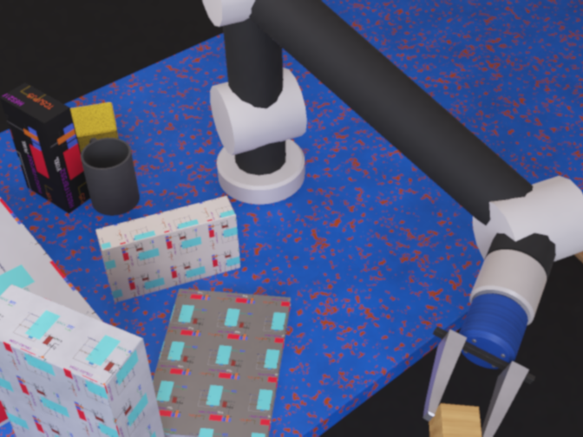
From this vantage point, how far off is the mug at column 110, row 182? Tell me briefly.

I'd say 48.2 inches.

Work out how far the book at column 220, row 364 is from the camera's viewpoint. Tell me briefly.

It's 41.9 inches away.

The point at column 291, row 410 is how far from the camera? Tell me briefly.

Close to 40.5 inches.

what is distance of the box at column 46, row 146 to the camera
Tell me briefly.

It's about 46.9 inches away.

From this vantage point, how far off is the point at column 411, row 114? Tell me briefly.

Maybe 40.9 inches.

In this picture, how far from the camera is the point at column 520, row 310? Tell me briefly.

It's roughly 37.6 inches from the lens.

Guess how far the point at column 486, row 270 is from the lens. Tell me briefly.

39.1 inches, roughly.

